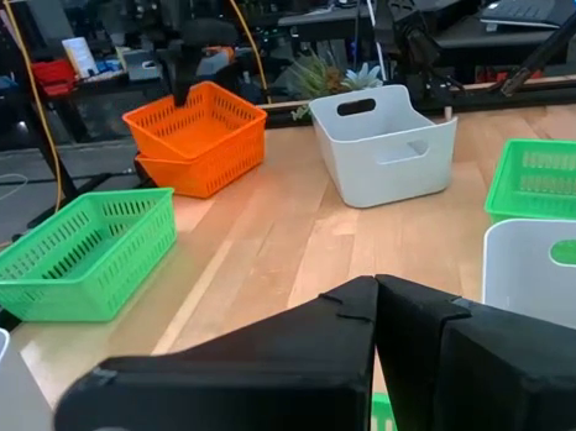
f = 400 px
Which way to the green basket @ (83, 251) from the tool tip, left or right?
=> My answer: left.
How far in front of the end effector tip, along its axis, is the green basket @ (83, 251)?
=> Around 29.7 centimeters to go.
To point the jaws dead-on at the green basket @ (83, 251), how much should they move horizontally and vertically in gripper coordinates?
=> You'd move 28.7 centimeters to the left and 11.6 centimeters down.
